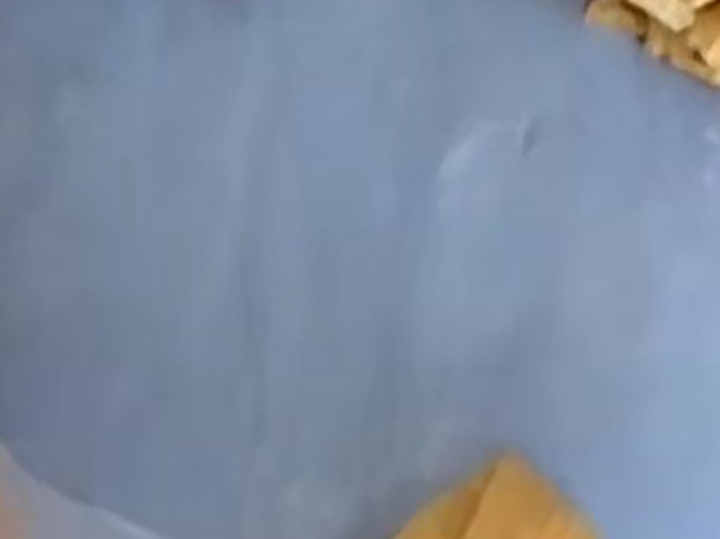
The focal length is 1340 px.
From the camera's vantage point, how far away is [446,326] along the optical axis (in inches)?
34.47

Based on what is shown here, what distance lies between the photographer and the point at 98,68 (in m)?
0.960

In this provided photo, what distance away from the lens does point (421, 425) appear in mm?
829

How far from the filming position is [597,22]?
1.017 m

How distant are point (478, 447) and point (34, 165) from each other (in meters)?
0.355

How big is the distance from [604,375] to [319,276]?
0.633 ft

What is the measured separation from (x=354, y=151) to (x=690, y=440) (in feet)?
0.976

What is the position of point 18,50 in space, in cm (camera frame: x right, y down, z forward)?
(-24.9, -16.0, 95.6)

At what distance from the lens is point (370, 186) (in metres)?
0.936

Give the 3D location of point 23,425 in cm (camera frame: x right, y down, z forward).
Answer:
(-19.9, 9.2, 79.1)

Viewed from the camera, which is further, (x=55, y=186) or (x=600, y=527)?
(x=55, y=186)

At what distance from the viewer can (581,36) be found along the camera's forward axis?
101.1cm

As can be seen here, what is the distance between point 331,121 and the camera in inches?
37.86

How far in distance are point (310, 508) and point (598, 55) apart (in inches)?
16.60

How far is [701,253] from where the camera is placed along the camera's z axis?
3.031 ft

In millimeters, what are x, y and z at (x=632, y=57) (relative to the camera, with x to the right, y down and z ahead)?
(203, -159, 1003)

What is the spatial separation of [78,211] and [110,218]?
2.2 centimetres

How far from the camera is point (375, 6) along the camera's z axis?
3.329 feet

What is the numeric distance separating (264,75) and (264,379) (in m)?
0.251
